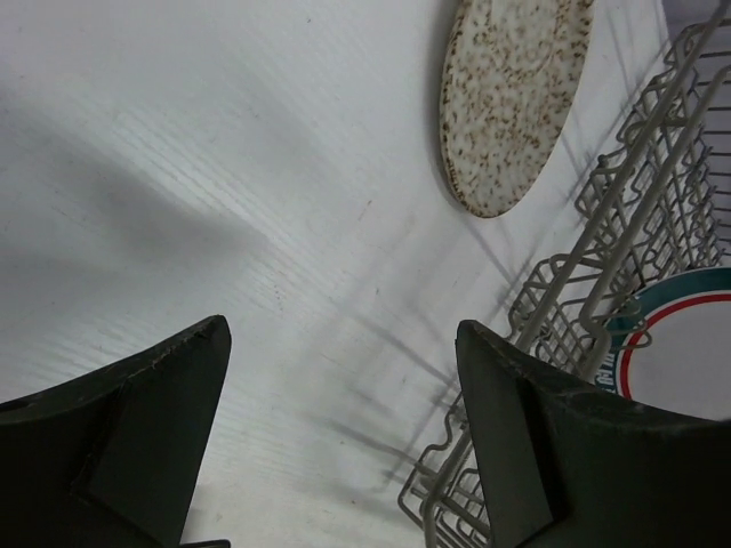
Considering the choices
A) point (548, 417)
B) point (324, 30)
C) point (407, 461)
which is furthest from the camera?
point (407, 461)

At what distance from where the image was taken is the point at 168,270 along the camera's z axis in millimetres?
177

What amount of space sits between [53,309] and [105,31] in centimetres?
9.7

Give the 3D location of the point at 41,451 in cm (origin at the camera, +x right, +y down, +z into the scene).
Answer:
(-4.4, 2.4, 6.2)

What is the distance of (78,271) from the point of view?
6.27 inches

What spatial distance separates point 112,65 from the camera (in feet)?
0.492

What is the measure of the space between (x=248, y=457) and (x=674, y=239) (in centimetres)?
46.9

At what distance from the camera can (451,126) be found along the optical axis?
238mm

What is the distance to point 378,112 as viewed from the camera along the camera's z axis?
217 mm

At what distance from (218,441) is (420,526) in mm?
188

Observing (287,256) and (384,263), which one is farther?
(384,263)

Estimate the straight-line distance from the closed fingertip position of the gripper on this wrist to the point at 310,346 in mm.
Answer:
82

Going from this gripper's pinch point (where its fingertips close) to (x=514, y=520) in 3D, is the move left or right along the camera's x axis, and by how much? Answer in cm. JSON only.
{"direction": "right", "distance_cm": 3.8}

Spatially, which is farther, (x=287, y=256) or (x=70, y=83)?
(x=287, y=256)

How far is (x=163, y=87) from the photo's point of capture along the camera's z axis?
161 millimetres

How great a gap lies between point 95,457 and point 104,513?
0.011 m

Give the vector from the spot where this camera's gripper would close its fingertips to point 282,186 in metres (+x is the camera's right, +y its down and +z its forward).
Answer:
(-0.027, -0.057, 0.048)

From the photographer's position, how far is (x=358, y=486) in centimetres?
27.4

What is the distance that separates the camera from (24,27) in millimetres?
136

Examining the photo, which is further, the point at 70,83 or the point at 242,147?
the point at 242,147

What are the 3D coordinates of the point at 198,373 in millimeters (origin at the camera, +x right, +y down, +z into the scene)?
(-43, 26, 121)

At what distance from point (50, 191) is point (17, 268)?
1.12 inches

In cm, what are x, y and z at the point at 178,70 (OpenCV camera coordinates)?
(-6.5, -7.6, 16.2)

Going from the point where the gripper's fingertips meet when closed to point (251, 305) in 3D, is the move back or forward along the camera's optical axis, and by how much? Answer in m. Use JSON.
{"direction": "forward", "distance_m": 0.053}

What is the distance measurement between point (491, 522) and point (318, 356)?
135 mm

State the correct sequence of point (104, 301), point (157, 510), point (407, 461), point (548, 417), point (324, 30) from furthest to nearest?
point (407, 461) > point (324, 30) > point (104, 301) > point (157, 510) > point (548, 417)

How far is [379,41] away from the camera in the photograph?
0.208 m
